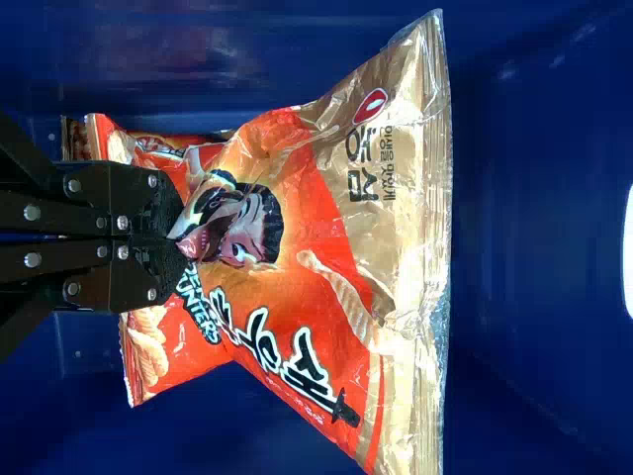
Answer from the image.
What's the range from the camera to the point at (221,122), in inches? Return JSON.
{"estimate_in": 10.2}
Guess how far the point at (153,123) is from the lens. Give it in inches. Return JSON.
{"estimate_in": 10.0}
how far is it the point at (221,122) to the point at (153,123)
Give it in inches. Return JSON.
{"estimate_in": 1.7}
